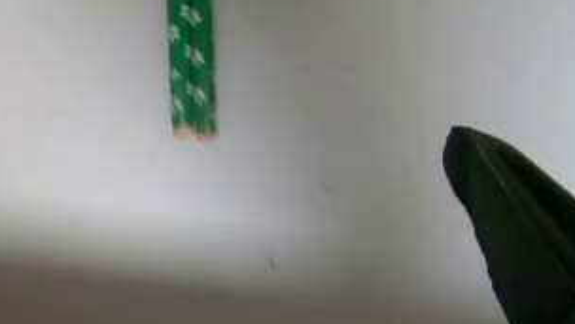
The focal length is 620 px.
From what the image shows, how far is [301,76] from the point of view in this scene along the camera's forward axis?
0.20 m

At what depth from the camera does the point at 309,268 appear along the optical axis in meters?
0.24

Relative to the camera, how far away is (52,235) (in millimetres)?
227

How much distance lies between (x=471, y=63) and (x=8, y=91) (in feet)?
0.49

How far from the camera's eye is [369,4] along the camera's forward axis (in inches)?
7.57

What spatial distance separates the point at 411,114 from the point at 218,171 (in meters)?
0.07

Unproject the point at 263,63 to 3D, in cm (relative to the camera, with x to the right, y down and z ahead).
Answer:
(-0.8, -3.2, 20.0)

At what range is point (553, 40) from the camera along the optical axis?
0.657 feet

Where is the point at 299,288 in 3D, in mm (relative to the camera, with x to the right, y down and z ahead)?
(4, 48, 241)

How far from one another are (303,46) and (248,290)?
0.10m

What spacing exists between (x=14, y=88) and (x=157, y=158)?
5.5 cm

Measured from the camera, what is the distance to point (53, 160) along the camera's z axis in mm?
213

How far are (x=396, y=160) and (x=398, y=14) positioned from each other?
5.0 cm

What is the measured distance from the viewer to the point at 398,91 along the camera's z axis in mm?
206

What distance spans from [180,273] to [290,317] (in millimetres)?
46

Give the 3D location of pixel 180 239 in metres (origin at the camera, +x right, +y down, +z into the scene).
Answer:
(-0.040, 0.029, 0.230)

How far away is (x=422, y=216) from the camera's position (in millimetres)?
229

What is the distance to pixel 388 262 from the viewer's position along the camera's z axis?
0.24m
